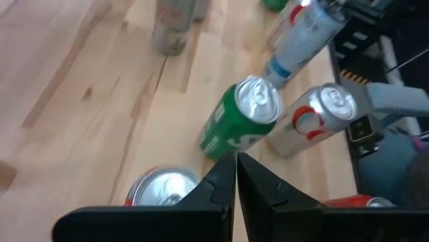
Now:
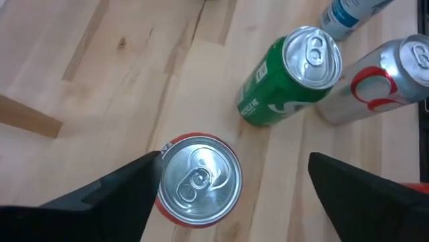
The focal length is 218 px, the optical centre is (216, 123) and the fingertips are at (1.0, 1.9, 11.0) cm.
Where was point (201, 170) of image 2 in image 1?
[174, 195]
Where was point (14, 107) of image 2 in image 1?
out of view
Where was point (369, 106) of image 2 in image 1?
[308, 137]
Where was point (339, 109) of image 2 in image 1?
[286, 142]
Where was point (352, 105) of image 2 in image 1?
[295, 138]
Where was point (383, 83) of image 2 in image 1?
[314, 118]
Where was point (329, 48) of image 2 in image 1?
[270, 91]
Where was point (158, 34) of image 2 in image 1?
[124, 84]
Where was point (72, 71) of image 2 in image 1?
[32, 119]
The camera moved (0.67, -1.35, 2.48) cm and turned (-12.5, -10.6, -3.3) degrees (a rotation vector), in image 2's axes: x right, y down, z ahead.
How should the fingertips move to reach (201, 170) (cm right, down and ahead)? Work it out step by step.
In image 1: (174, 195)
Lens distortion: small
Corrected for the turn = (174, 195) rotated by (12.5, 10.6, 3.3) degrees = (213, 143)
Shift in y = 143 - 170 = -27 px
Pixels from centre = 143 - 123 = 20 px
Depth = (focal length × move down - pixels from centre × move ahead) / shift = (218 × (-1.35) - 20 × 2.48) / (-27) = (-294.3 - 49.6) / (-27) = -343.9 / (-27) = 12.7 cm
Right of the camera = (x - centre x) × depth / focal length = (201 - 216) × 12.7 / 218 = -0.9 cm
Down from the camera = (y - centre y) × depth / focal length = (170 - 123) × 12.7 / 218 = 2.7 cm
From the fingertips = (right, down, depth) - fingertips = (-0.9, 2.7, 12.7) - (1.0, 1.9, 11.0) = (-1.9, 0.8, 1.7) cm
Is that point where the fingertips would close? maybe
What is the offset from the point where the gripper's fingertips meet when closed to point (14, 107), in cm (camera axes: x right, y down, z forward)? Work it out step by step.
In image 1: out of view, so can't triangulate
Estimated depth ≈ 17.6 cm
Right of the camera ≈ -16.6 cm
Down from the camera ≈ -1.3 cm
From the fingertips = (right, down, depth) - fingertips = (-16.6, -1.3, 17.6) - (1.0, 1.9, 11.0) = (-17.6, -3.2, 6.6) cm
Is that point where the fingertips would close? no
